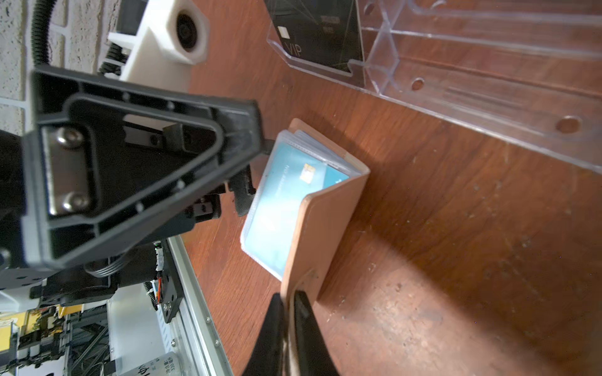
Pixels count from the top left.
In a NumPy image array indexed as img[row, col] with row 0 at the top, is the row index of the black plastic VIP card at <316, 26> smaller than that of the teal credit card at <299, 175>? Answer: yes
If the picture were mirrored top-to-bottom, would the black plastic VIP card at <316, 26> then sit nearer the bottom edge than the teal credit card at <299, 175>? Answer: yes
